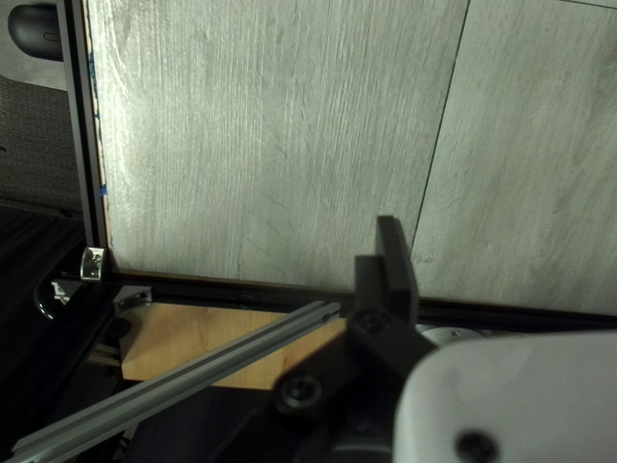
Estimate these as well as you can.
Relative to point [121, 22], how far back does point [133, 321] sit? No need to be exact.
14 cm

Give the depth of point [456, 251] relative to the camera. No need to be exact.
47 cm

For this image, determine the depth of point [11, 126]. No need to be exact.
139 cm

Figure out whether point [551, 212] or point [427, 371] is nearer the camera.
Point [427, 371]

